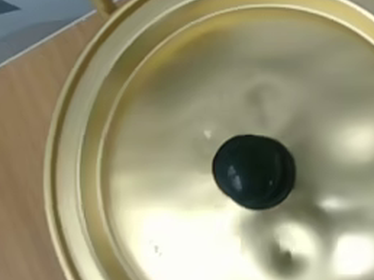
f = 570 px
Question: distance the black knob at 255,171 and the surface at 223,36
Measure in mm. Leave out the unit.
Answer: 69

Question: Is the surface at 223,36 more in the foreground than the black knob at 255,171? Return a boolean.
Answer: false

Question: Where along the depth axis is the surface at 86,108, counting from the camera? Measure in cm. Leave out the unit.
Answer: 23.9

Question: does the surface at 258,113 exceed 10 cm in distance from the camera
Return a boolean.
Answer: true

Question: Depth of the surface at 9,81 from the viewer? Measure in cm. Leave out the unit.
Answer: 34.1

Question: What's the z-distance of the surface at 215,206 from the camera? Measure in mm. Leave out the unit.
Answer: 222

